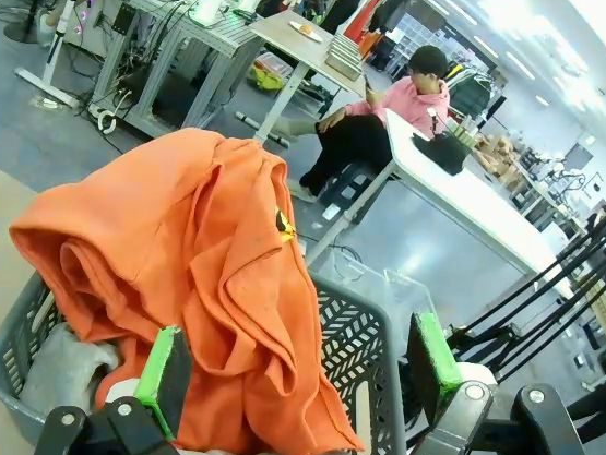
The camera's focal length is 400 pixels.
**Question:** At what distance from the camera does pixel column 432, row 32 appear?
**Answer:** about 4.87 meters

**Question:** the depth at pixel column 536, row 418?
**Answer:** about 0.08 meters

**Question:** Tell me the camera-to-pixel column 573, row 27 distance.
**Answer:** about 3.08 meters

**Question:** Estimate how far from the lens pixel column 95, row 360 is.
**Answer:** about 0.22 meters

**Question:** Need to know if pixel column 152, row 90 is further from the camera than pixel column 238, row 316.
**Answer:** yes

